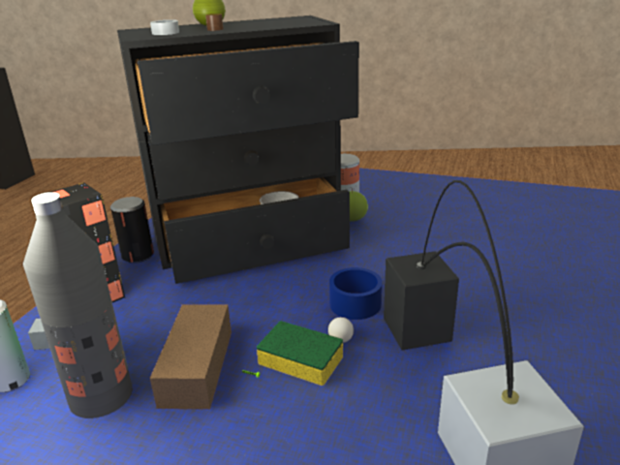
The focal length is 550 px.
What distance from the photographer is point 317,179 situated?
1.210m

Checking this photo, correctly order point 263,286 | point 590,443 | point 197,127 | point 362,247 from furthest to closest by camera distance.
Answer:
1. point 362,247
2. point 263,286
3. point 197,127
4. point 590,443

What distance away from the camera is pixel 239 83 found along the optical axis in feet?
2.840

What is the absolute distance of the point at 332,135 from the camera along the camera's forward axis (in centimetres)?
108.2

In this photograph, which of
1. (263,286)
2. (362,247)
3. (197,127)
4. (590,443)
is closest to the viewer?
(590,443)

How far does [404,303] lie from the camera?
2.673 ft

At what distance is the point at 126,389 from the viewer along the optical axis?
77.7cm

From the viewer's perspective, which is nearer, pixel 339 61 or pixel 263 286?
pixel 339 61

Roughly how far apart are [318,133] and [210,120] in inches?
10.27

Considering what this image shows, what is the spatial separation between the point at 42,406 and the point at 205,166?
0.479 m

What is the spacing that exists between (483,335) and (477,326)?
0.023 m

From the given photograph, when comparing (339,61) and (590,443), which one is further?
(339,61)

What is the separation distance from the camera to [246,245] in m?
1.041

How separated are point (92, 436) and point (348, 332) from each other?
0.388m

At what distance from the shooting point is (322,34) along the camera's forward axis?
3.500ft

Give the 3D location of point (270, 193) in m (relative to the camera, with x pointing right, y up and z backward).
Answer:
(-0.084, 0.084, -1.179)

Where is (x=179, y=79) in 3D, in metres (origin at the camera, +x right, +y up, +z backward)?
(-0.197, 0.231, -0.833)

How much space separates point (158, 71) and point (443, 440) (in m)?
0.649

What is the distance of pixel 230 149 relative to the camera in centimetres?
102.4

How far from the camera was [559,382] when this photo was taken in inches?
30.98

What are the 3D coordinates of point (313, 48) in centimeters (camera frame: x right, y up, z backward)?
(0.5, 29.3, -88.1)

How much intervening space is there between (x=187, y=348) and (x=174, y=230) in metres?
0.261

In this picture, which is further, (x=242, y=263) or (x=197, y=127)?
(x=242, y=263)
